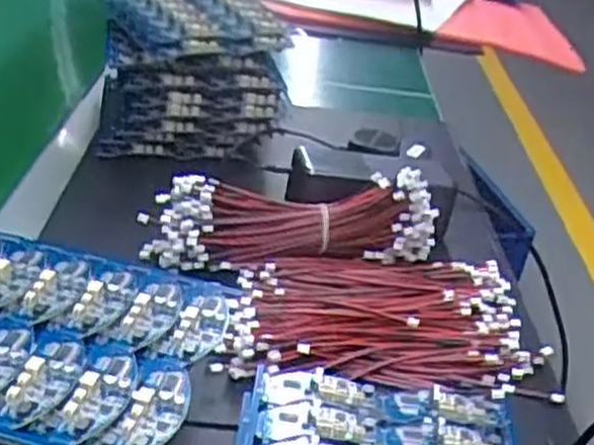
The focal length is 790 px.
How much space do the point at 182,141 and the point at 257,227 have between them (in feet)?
0.558

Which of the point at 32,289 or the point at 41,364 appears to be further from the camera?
the point at 32,289

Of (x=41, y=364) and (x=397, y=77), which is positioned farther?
(x=397, y=77)

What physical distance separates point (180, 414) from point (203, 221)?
209 millimetres

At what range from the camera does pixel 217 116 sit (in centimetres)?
68.3

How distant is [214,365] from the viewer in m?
0.466

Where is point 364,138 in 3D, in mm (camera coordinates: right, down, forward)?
(58, -72, 677)

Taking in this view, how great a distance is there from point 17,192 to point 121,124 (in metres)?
0.218

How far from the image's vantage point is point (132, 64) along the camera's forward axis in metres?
0.637

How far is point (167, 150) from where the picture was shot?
0.702 m

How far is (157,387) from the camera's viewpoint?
1.199ft

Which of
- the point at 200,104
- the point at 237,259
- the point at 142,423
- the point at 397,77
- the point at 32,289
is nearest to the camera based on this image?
the point at 142,423

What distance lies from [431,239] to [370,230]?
61mm

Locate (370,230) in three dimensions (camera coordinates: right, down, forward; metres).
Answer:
(0.053, 0.005, 0.568)

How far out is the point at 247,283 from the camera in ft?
1.826

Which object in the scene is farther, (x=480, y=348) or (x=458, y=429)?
(x=480, y=348)

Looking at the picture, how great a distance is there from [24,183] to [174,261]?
344mm

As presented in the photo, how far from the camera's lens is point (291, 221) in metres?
0.565

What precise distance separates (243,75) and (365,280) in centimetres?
21.5

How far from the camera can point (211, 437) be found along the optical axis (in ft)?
1.439

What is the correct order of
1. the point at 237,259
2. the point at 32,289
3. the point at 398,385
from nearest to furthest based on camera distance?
the point at 32,289
the point at 398,385
the point at 237,259

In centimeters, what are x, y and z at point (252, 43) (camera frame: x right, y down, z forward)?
(-3.6, -14.6, 64.9)

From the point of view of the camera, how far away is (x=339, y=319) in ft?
1.696
